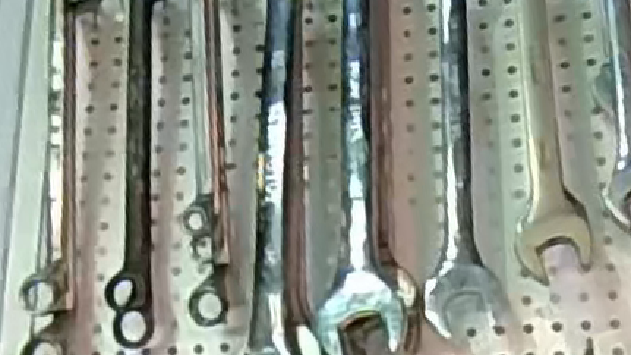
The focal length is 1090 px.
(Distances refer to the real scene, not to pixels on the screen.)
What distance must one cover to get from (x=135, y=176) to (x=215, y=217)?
0.184ft

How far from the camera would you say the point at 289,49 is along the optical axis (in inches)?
24.31

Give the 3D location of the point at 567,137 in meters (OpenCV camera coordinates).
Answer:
(0.150, -0.024, 0.638)

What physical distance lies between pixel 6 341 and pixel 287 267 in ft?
0.669

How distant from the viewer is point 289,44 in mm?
618

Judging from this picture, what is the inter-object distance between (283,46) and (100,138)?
15.7 cm

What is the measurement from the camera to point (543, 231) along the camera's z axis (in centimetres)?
54.2

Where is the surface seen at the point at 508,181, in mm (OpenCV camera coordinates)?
(113, 2, 630)

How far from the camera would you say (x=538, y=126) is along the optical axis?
56.5 centimetres

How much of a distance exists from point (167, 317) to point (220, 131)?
11.4cm

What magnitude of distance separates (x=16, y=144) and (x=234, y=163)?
0.151 metres

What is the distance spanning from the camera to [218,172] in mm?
642

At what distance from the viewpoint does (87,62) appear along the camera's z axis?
28.63 inches

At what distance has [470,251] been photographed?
578mm

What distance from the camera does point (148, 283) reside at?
636mm

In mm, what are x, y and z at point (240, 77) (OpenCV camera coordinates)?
(-47, -64, 699)

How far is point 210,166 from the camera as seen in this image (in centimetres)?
64.2

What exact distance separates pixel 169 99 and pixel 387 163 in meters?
0.175
